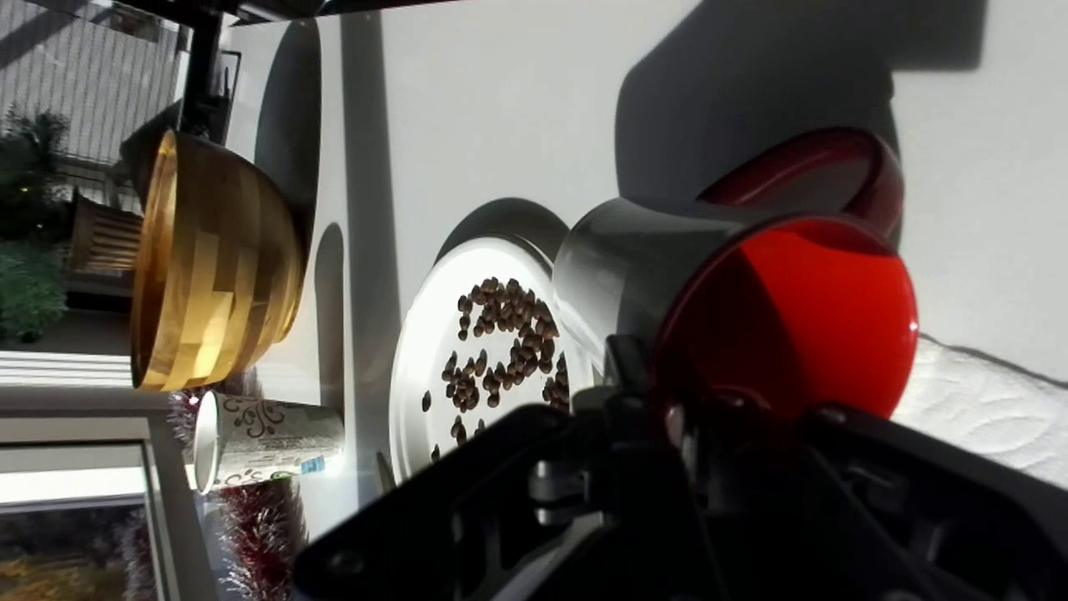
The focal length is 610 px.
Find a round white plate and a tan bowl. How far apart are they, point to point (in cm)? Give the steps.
Round white plate: at (487, 257), depth ≈ 40.6 cm
Tan bowl: at (220, 255), depth ≈ 62.8 cm
Offset in the image plane ≈ 29.2 cm
Depth offset = 62.8 − 40.6 = 22.2 cm
Total distance = √(offset in the image plane² + depth offset²) = √(29.2² + 22.2²) = 36.7 cm
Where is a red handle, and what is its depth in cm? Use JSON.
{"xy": [824, 147], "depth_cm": 21.3}
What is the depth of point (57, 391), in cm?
114.7
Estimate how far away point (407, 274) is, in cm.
53.4
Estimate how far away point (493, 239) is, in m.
0.391
